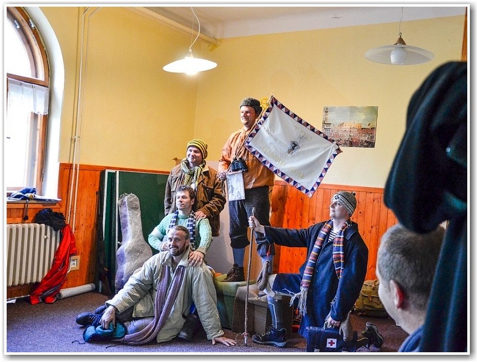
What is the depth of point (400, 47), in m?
2.455
